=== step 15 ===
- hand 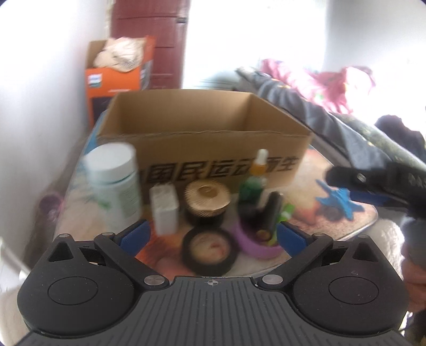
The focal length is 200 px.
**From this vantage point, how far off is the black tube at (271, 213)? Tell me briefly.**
Depth: 222 mm.

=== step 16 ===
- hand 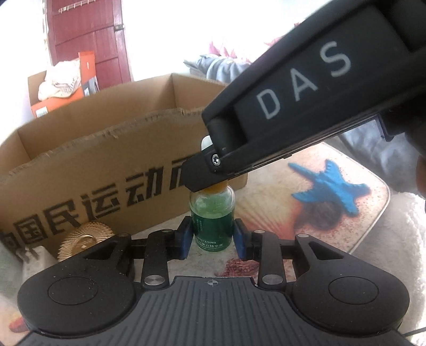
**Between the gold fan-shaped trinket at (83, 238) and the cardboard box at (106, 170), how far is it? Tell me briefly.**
58 mm or so.

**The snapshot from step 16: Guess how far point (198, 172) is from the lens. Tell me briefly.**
Close to 99 mm.

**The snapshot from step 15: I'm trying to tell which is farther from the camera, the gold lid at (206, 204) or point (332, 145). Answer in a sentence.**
I think point (332, 145).

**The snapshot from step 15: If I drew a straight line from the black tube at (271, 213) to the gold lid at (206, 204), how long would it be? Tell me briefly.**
About 76 mm apart.

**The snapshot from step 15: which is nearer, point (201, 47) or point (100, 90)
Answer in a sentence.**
The nearer one is point (100, 90).

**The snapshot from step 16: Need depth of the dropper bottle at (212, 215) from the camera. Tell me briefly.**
About 119 mm from the camera.

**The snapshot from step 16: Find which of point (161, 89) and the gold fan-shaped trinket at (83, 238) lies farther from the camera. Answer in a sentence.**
Point (161, 89) is farther.

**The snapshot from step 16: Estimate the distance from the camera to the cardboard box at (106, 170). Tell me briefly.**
Around 132 mm.

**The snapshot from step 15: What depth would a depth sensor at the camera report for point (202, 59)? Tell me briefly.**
Approximately 1840 mm.

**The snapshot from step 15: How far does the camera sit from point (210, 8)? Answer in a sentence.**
It's roughly 1475 mm from the lens.

